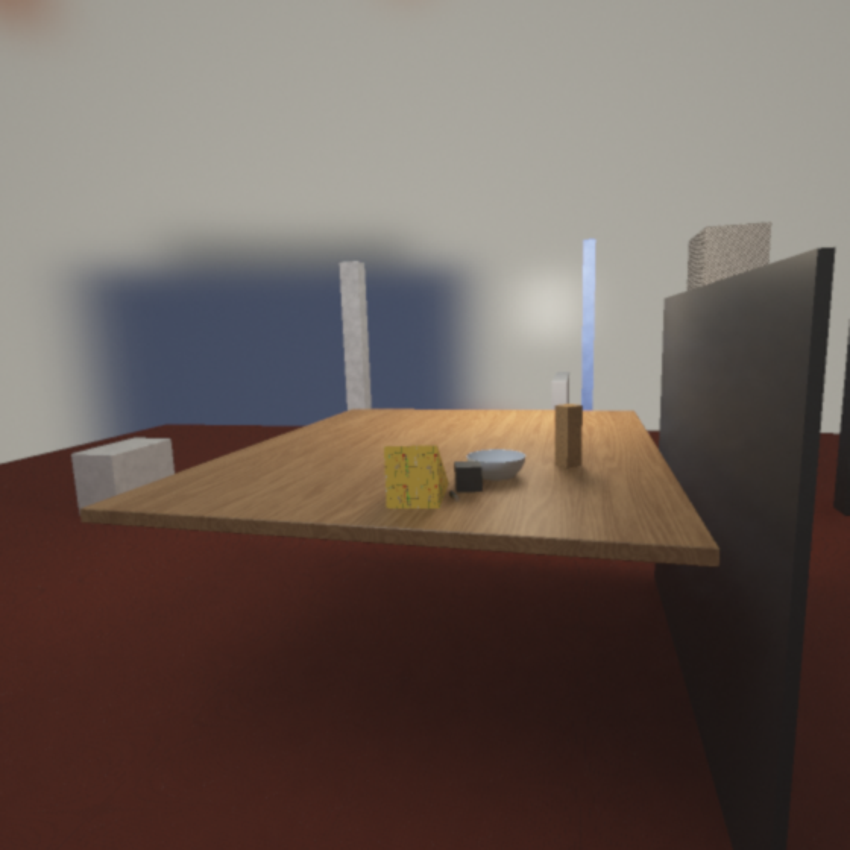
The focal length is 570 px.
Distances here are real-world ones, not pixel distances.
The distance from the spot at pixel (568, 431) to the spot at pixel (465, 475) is 12.1 inches.
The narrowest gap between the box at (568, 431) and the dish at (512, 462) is 4.1 inches.
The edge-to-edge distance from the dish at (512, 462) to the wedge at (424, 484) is 2.5 inches.
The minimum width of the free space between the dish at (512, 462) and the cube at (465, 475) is 0.8 inches.
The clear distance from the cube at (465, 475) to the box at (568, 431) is 9.7 inches.
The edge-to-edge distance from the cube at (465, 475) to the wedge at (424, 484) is 0.6 inches.
